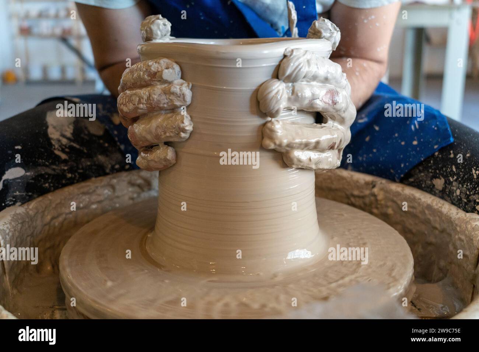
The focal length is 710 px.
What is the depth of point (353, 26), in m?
0.86
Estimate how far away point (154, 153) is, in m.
0.62
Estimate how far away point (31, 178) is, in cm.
74.6
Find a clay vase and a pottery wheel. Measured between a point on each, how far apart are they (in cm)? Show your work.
Clay vase: pixel (234, 193), depth ≈ 60.1 cm
Pottery wheel: pixel (215, 293), depth ≈ 58.4 cm
Gap in the image plane ≈ 8.3 cm
Depth gap = 60.1 - 58.4 = 1.7 cm
Distance = √(gap in the image plane² + depth gap²) = √(8.3² + 1.7²) = 8.5 cm
